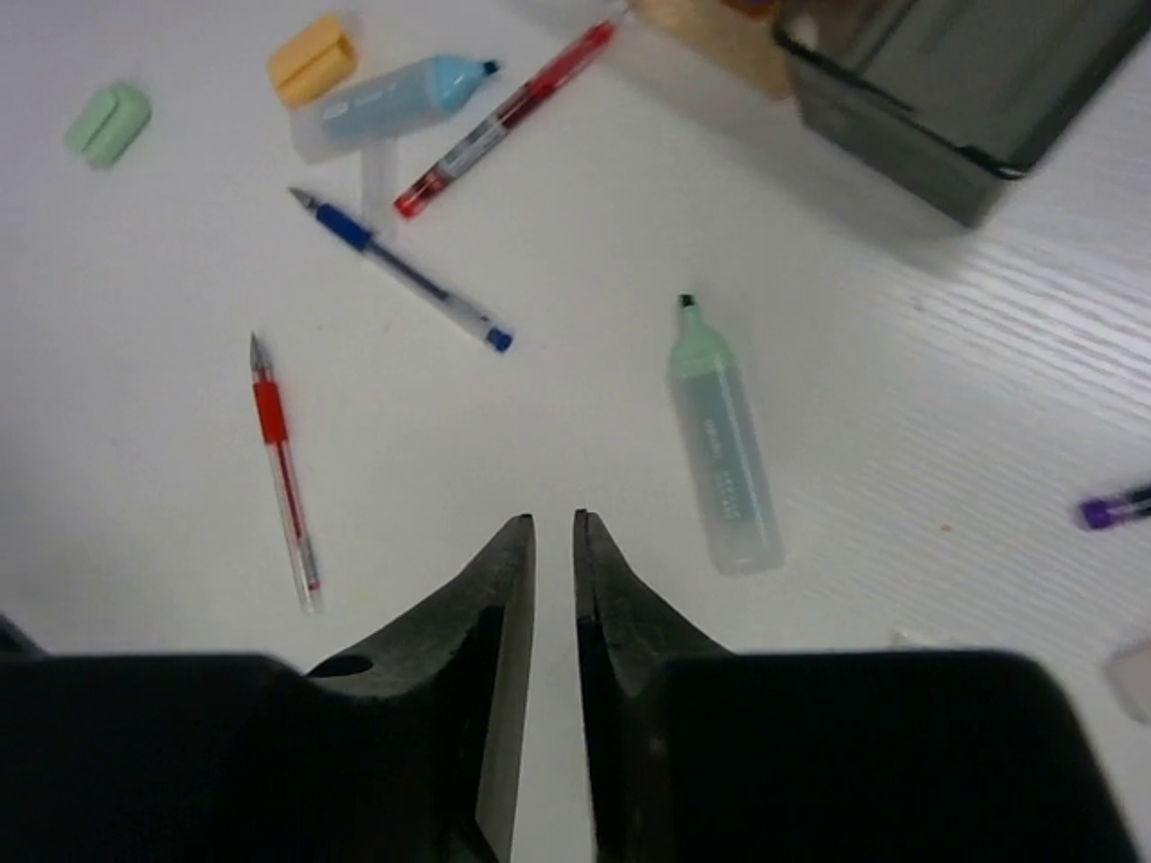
Q: With the gripper opened to 2.2 inches, will the green marker near (723, 437) fit between the fingers?
a: Yes
b: No
A: a
Q: Sanity check: how long is the green marker near (723, 437) really?
a: 14.8 inches
b: 28.2 inches
c: 7.8 inches
d: 4.1 inches
A: d
Q: Estimate the camera's range to the green marker near (723, 437).
a: 20.3 inches
b: 9.9 inches
c: 41.8 inches
A: b
Q: Along the viewing direction, how far away is the light-blue marker near (387, 101)?
a: 11.8 inches
b: 2.8 inches
c: 24.1 inches
d: 5.8 inches
A: a
Q: Could you figure out which of the purple marker near (1115, 509) and the blue pen is farther away?
a: the purple marker
b: the blue pen
A: b
